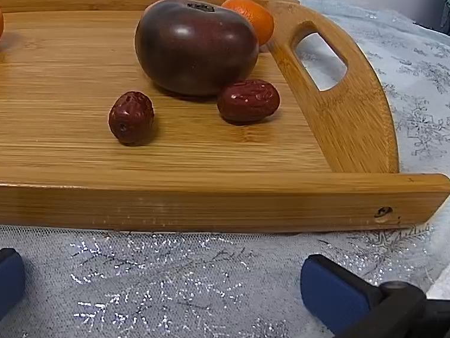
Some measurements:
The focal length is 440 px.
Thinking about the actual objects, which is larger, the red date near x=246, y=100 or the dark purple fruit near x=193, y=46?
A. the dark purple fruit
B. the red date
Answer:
A. the dark purple fruit
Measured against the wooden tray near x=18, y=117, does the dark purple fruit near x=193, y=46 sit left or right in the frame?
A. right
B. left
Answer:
A. right
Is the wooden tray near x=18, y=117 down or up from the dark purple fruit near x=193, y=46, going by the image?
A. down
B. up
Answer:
A. down
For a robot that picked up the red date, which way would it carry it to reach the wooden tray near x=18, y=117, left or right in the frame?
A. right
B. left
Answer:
B. left
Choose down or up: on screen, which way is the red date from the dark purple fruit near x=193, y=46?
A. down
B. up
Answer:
A. down
